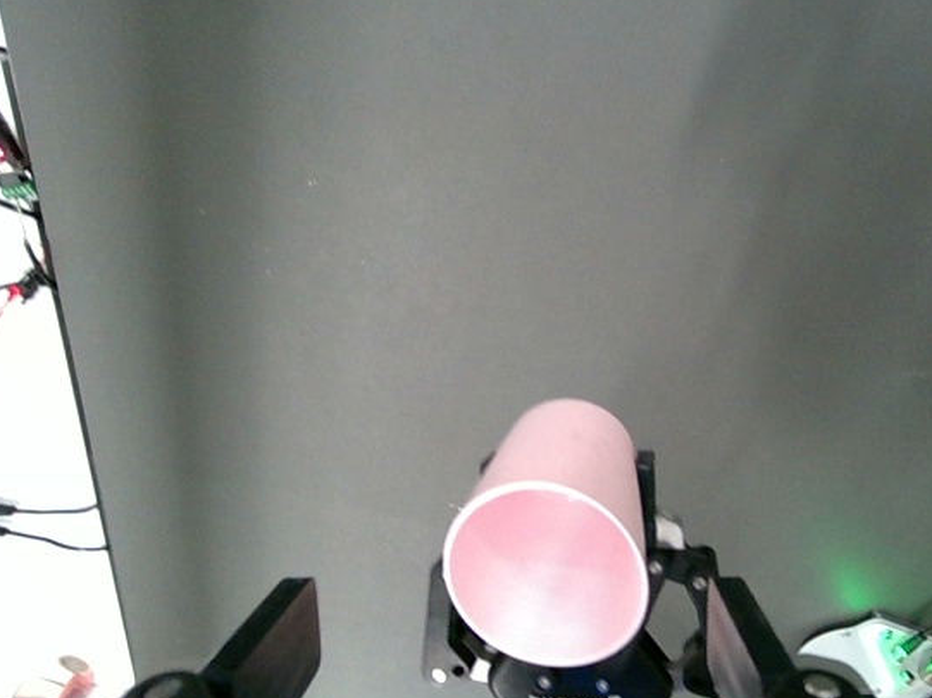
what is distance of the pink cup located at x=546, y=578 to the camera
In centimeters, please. 25.8 cm
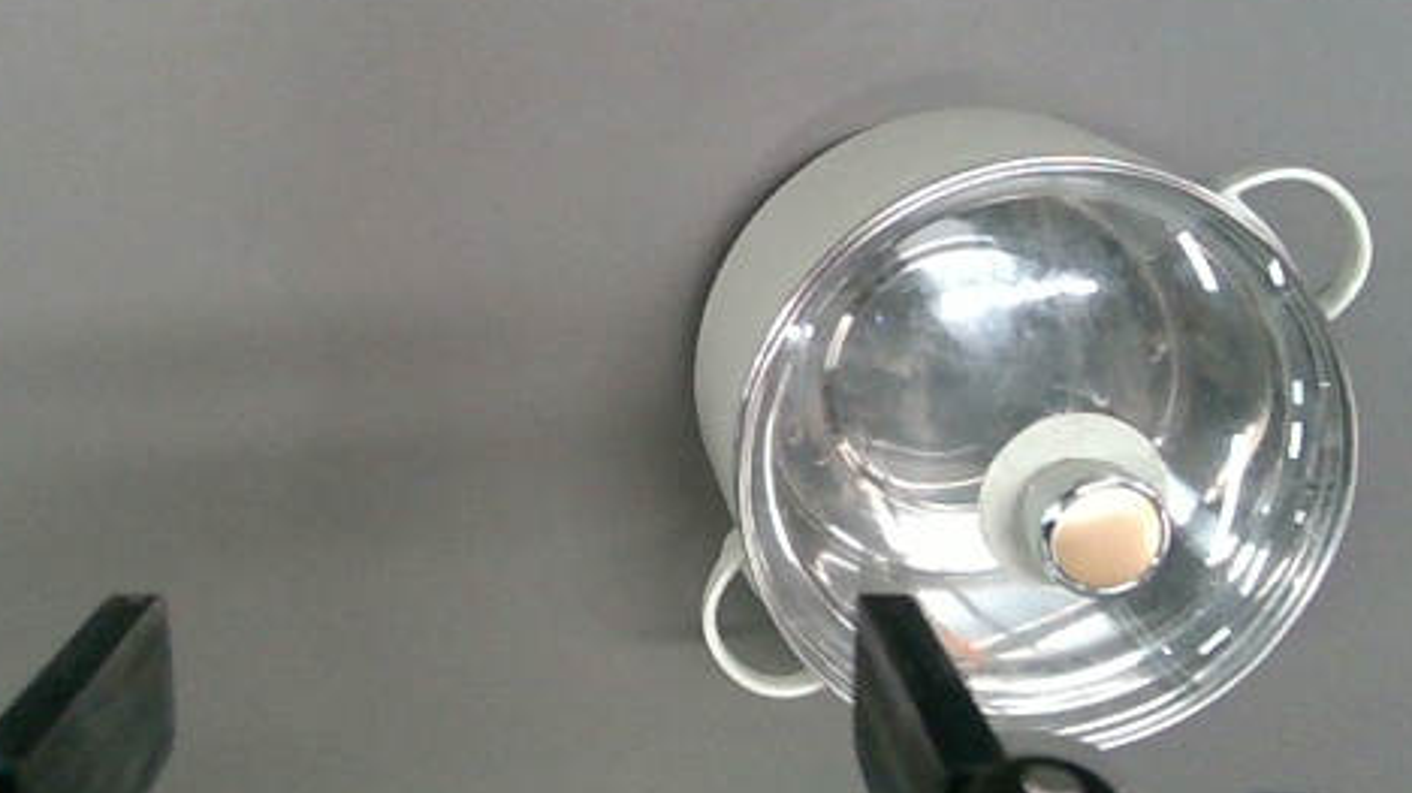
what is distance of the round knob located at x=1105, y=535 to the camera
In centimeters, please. 39.4 cm
